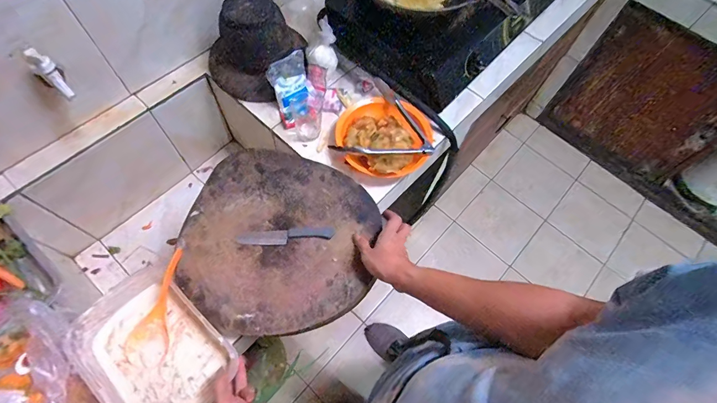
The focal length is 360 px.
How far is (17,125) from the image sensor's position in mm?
700

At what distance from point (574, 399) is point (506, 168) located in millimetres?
1518

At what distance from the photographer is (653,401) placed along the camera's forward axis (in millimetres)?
205

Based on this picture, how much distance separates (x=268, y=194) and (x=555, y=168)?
1.46 metres

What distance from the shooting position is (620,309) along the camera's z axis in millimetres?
297

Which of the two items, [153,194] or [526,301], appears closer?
[526,301]

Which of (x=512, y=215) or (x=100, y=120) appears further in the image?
(x=512, y=215)

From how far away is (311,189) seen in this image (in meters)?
0.71

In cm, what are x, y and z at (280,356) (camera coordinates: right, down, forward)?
(-25.5, 50.7, 118.7)

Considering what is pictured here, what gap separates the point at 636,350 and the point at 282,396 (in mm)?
1209

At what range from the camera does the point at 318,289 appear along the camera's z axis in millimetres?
623

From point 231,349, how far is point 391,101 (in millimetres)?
585

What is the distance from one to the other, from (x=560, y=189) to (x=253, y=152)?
1.43 meters

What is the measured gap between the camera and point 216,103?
3.228 ft

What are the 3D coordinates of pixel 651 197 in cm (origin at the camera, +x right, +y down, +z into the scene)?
(133.3, -1.9, 164.6)

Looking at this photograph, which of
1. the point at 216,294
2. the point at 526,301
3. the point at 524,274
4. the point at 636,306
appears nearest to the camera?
the point at 636,306

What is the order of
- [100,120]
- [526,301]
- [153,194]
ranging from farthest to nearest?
[153,194] > [100,120] > [526,301]

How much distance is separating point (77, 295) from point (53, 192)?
0.25m

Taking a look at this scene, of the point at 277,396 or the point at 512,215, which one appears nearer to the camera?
the point at 277,396

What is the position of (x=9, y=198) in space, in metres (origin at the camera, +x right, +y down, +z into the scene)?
(-0.694, -0.006, 0.719)

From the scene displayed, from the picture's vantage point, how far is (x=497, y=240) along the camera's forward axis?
1597mm

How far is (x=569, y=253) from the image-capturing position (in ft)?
5.02

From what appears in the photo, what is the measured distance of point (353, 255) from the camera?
64.9 cm
